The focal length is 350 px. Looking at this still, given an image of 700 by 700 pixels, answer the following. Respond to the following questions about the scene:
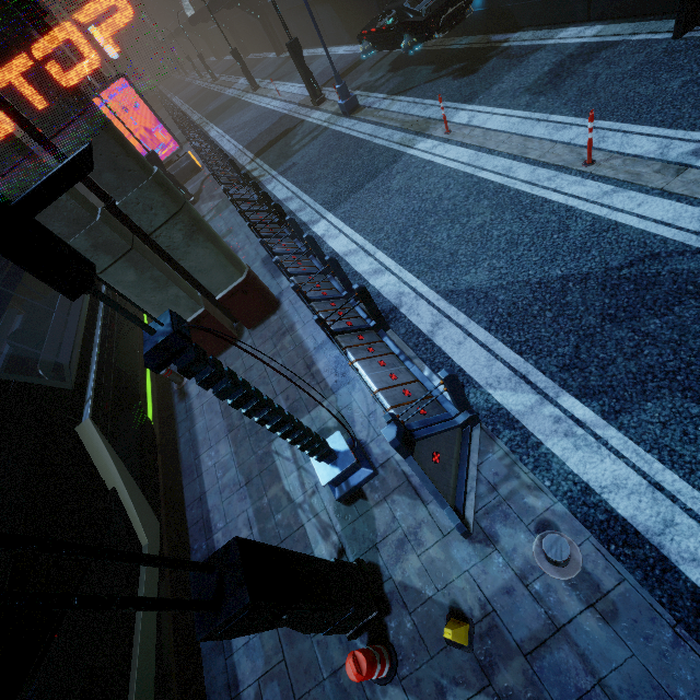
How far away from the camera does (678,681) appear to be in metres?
2.94

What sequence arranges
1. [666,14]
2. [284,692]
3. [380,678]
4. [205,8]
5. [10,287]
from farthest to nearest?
[205,8], [666,14], [10,287], [284,692], [380,678]

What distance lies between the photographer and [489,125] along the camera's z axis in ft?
29.6

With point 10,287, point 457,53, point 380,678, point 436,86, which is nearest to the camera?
point 380,678

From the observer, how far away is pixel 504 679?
11.1 ft

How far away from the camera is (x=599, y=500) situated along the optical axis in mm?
3834

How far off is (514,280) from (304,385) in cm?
420

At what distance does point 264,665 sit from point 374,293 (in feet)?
20.1

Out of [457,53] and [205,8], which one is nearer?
[457,53]

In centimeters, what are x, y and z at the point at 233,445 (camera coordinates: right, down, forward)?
(-223, 184, 671)

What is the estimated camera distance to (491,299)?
234 inches

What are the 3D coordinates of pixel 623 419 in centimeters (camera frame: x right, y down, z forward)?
(325, 82, 415)

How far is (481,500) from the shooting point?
434 centimetres

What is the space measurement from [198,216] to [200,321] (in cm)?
223

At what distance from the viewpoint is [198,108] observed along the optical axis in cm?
3189

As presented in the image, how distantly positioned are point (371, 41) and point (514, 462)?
54.5 ft

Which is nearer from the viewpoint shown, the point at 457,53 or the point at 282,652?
the point at 282,652

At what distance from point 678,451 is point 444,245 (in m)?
4.99

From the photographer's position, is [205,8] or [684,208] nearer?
[684,208]

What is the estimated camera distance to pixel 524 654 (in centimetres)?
343

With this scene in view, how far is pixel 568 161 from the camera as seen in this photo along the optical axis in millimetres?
6949

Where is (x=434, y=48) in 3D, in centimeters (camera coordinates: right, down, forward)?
(333, -1185, 1377)

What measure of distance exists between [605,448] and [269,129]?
1972 centimetres
